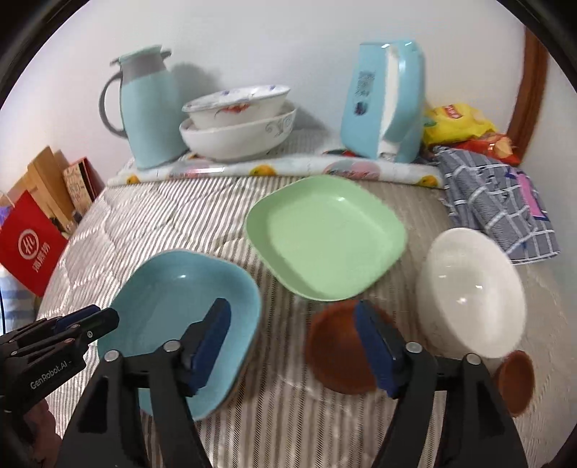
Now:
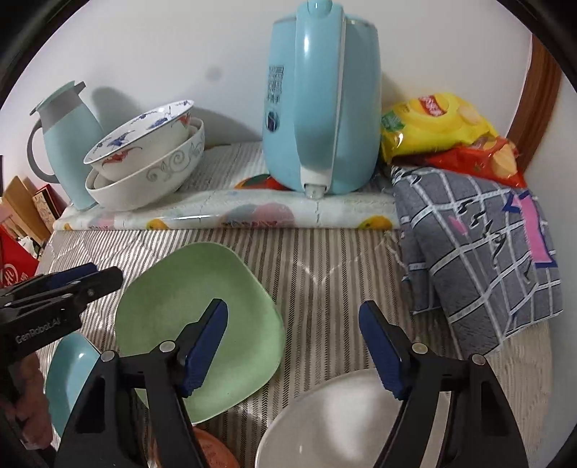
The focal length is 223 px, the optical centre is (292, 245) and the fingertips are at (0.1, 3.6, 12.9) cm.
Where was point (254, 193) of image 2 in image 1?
[343, 156]
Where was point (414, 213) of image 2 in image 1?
[454, 169]
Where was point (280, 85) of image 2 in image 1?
[371, 85]
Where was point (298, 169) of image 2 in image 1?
[377, 143]
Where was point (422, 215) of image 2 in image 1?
[459, 170]
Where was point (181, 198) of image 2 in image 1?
[277, 157]
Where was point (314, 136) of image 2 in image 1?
[405, 119]
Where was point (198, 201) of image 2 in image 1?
[300, 157]
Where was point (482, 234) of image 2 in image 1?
[493, 188]
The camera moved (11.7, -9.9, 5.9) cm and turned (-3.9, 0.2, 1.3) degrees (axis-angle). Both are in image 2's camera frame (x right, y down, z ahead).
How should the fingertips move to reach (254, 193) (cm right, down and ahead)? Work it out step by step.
Same point in image 1: (343, 156)
Lens distortion: too large to triangulate
Estimated depth: about 24.2 cm
Right of the camera: about -4.2 cm
Down from the camera: about -5.9 cm
Offset = (right, down, depth) - fingertips = (-4.2, -5.9, 24.2) - (0.1, 3.6, 12.9) = (-4.3, -9.5, 11.3) cm
Would closing now pinch that exact spot? no
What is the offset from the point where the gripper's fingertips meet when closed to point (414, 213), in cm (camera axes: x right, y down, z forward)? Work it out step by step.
Same point in image 1: (454, 169)
Lens distortion: too large to triangulate
Estimated depth: about 16.7 cm
Right of the camera: about 10.3 cm
Down from the camera: about -2.7 cm
Offset = (right, down, depth) - fingertips = (10.3, -2.7, 16.7) - (0.1, 3.6, 12.9) = (10.2, -6.3, 3.8) cm
Would closing now pinch that exact spot? no
